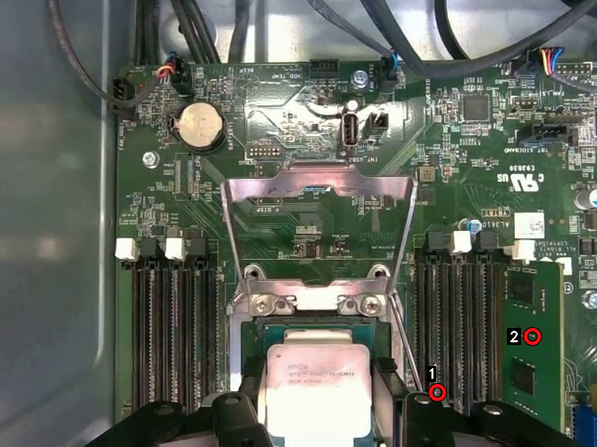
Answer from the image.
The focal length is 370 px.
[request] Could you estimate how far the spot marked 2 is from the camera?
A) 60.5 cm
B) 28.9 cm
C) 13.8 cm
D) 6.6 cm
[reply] C
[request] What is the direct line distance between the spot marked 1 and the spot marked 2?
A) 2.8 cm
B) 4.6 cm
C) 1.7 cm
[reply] B
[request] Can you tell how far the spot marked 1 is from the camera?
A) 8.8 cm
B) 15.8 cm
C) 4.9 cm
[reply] B
